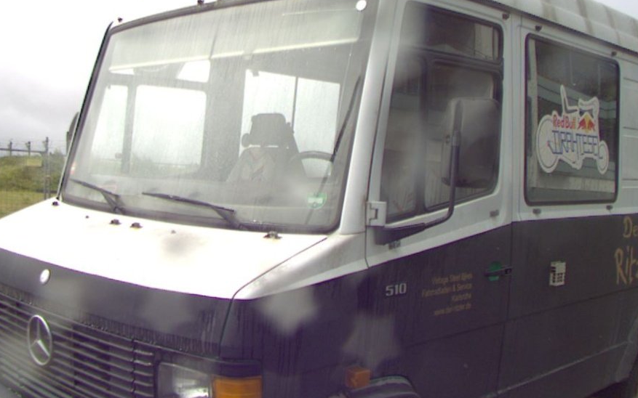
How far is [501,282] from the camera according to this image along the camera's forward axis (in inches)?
130

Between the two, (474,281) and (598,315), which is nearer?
(474,281)

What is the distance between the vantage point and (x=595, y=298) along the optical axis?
422 cm

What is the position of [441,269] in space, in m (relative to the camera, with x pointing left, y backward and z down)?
(-0.46, -2.91, 0.26)

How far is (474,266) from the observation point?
3186 mm

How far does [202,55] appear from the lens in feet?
11.0

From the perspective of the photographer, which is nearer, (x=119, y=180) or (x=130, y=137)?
(x=119, y=180)

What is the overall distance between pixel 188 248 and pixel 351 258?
23.0 inches

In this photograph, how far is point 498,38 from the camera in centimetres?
344

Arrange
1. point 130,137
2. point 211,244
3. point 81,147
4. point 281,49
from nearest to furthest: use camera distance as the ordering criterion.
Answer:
point 211,244, point 281,49, point 81,147, point 130,137

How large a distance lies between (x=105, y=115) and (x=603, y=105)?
8.81 feet

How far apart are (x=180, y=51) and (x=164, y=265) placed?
1.34 meters

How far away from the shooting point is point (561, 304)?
3915 mm

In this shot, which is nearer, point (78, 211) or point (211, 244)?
point (211, 244)

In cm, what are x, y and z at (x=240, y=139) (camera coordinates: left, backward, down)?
(53, -479, -38)

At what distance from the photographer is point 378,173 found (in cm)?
270

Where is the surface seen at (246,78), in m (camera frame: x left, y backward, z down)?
(0.50, -4.87, -0.79)

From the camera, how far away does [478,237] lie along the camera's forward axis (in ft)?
10.5

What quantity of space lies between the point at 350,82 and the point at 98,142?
56.0 inches

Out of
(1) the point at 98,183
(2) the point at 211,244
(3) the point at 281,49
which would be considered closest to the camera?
(2) the point at 211,244

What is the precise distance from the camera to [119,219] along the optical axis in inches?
119

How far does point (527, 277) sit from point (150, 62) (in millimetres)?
2090

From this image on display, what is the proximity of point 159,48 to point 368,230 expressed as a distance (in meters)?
1.57
